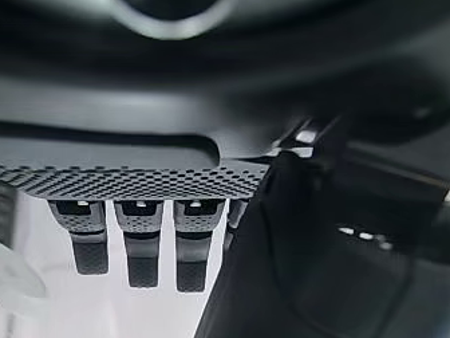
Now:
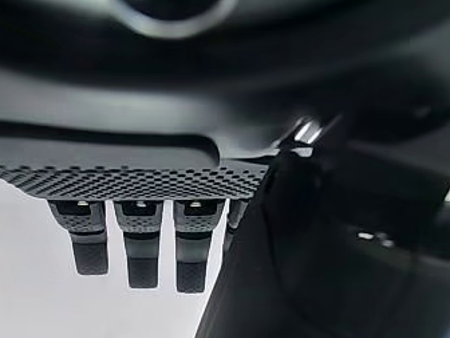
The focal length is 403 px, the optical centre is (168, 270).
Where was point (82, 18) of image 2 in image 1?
on the gripper
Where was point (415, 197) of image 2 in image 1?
on the gripper
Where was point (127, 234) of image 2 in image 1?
on the gripper
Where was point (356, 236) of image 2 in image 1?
on the gripper
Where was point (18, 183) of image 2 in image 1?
on the gripper
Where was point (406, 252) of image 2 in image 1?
on the gripper
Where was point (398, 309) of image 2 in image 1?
on the gripper
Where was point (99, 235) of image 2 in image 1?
on the gripper
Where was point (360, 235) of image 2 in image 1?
on the gripper
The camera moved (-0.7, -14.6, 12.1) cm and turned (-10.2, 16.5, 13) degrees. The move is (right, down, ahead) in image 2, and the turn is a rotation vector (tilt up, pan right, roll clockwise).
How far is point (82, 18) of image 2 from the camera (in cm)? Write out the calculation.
In image 1: it moves with the camera, so can't triangulate
Estimated depth: about 4.8 cm
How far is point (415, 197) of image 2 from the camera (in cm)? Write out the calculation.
In image 1: it moves with the camera, so can't triangulate
Estimated depth: about 5.2 cm
